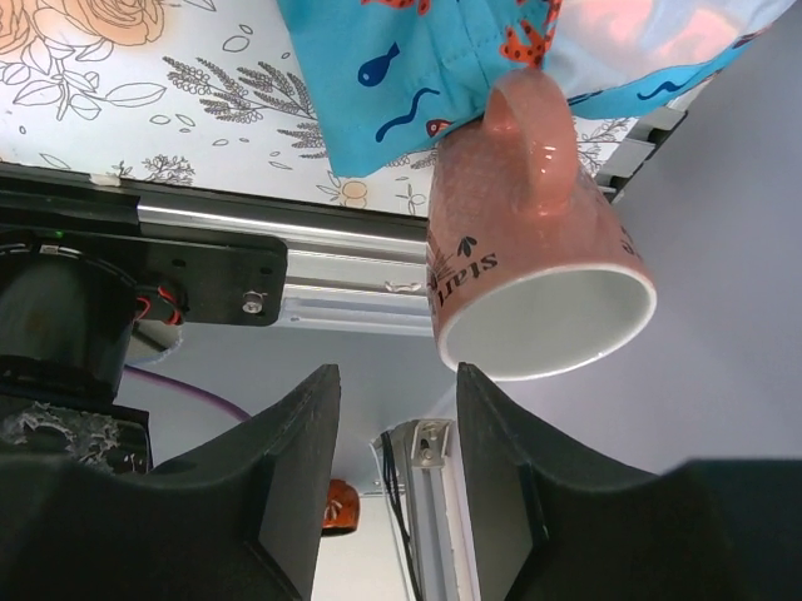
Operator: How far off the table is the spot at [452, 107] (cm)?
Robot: 2.4
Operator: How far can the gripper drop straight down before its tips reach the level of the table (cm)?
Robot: 9.5
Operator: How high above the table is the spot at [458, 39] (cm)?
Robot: 2.4
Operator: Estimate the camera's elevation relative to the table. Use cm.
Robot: 15.8
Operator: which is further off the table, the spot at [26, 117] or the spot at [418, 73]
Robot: spot at [418, 73]
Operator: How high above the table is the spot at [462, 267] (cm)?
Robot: 7.4
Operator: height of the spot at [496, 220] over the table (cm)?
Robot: 6.4
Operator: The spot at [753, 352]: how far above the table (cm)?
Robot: 8.1
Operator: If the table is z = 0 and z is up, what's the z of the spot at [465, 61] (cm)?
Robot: 2.4
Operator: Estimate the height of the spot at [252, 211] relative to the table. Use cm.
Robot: 0.0
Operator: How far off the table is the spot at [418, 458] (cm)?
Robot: 3.1
